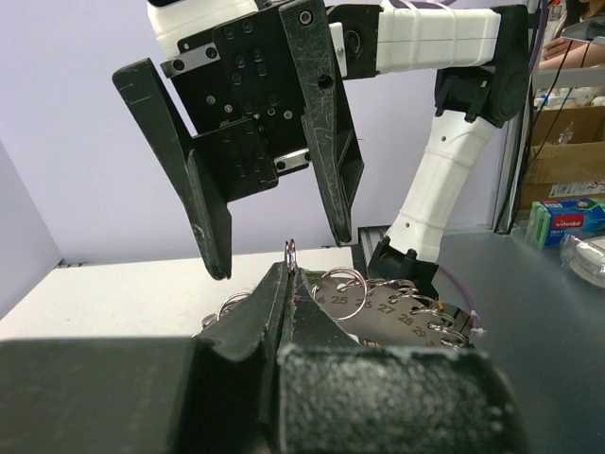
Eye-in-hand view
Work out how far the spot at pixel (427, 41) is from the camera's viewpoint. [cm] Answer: 35.7 cm
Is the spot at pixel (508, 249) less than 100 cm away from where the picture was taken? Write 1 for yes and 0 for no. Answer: 1
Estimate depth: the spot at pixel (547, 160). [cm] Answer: 77.1 cm
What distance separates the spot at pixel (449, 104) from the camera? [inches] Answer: 17.6 in
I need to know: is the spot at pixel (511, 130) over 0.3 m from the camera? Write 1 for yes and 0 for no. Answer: 1
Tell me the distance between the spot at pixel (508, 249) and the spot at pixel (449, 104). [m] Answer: 0.415 m
